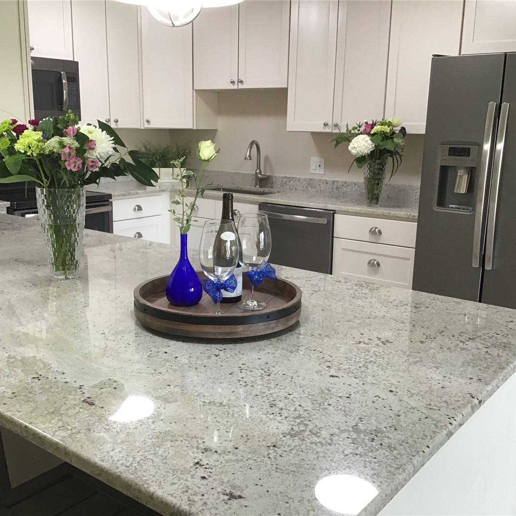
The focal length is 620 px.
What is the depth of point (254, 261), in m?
1.593
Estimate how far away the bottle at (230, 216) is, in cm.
167.8
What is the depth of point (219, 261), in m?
1.502
